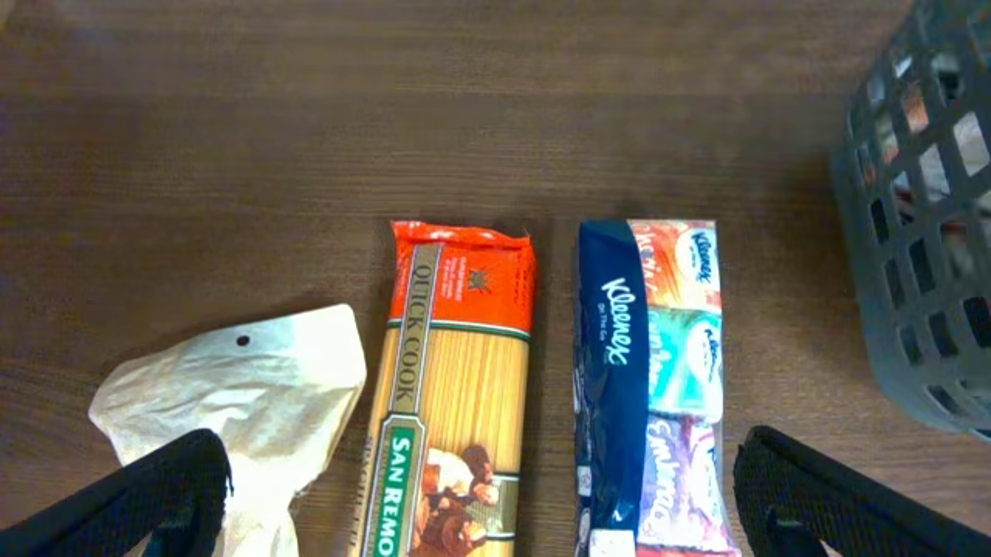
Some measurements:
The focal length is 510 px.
Question: Does the tissue pack at (x=651, y=389) appear on the left or right relative to the tool tip?
Answer: right

Question: Looking at the gripper, is the white paper bag at (x=234, y=404) off to its left or its right?
Answer: left

Question: Which direction and how far sideways to align the fingertips with the pasta packet at (x=451, y=418)?
Answer: 2.3 cm left

